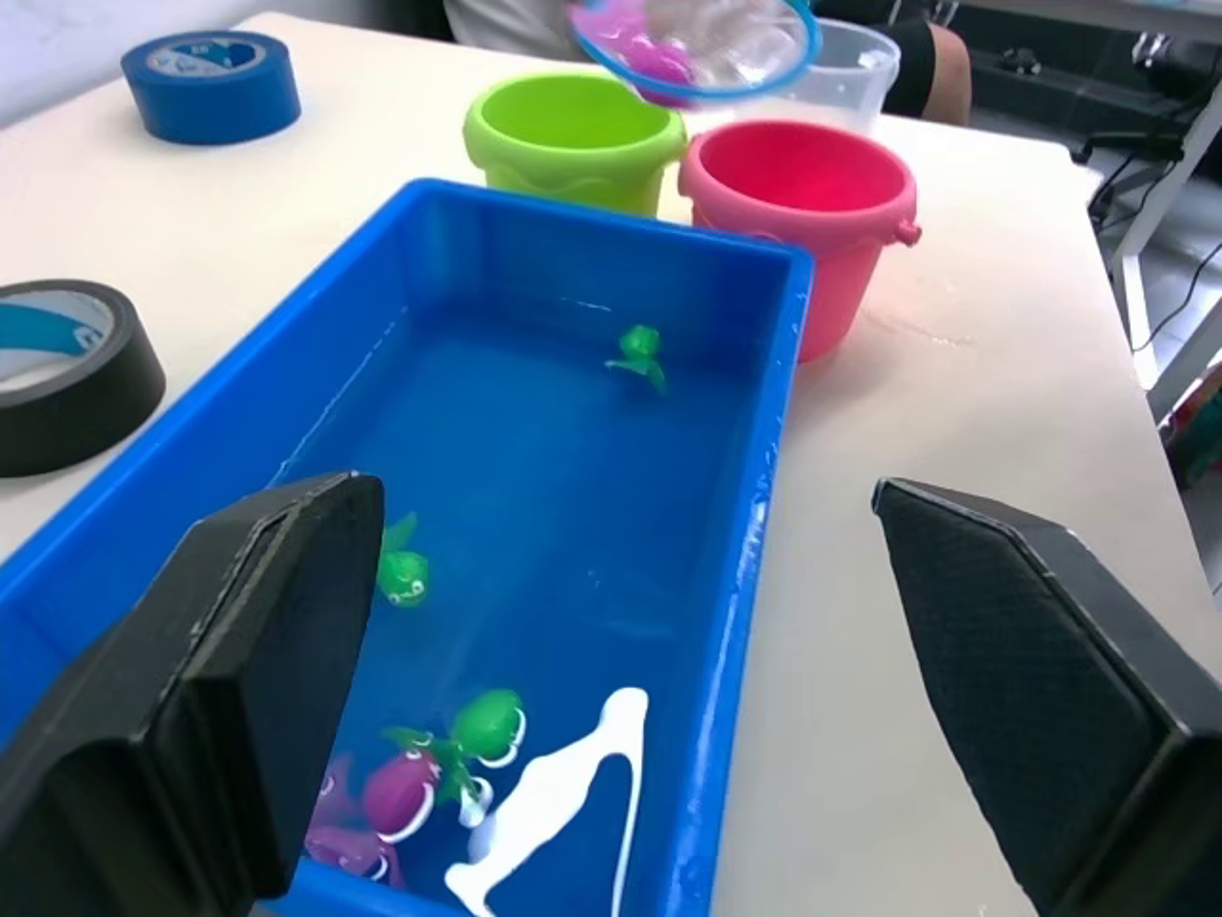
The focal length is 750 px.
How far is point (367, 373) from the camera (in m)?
0.339
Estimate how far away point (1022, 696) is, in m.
0.071
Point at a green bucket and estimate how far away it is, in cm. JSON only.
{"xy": [587, 125], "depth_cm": 44.5}
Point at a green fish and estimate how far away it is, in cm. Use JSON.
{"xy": [401, 568], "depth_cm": 25.3}
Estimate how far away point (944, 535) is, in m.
0.085
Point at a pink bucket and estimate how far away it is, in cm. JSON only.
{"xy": [821, 190], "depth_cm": 41.2}
